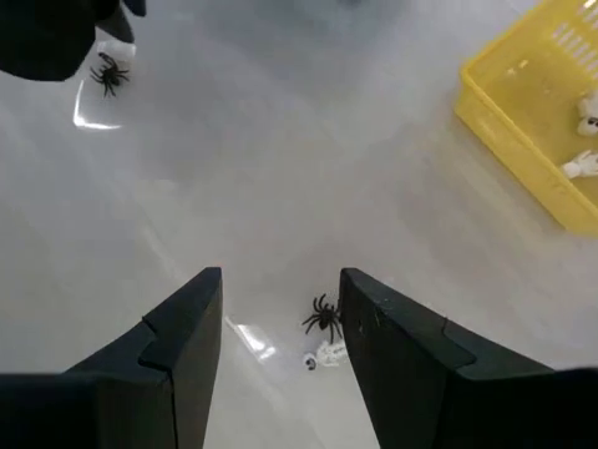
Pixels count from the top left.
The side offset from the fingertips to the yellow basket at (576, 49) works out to 0.225 m right.
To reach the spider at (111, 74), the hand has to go left.
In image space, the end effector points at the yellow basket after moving up.
